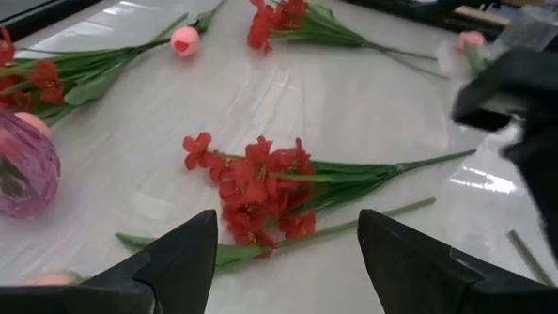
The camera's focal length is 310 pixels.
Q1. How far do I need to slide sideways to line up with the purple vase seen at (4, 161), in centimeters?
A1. 16.2 cm to the left or so.

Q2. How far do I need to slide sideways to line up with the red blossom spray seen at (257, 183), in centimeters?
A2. 1.2 cm to the left or so.

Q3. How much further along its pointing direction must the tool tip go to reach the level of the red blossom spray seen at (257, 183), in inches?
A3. About 2.7 in along the axis.

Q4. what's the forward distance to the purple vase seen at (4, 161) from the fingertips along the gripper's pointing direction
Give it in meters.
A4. About 0.072 m, forward only.

